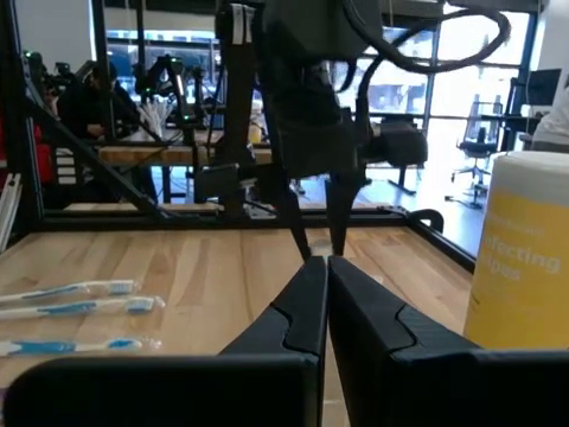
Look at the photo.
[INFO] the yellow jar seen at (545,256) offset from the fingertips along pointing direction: 6.7 inches
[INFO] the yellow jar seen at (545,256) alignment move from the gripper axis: 7.1 inches right; 3.2 inches down
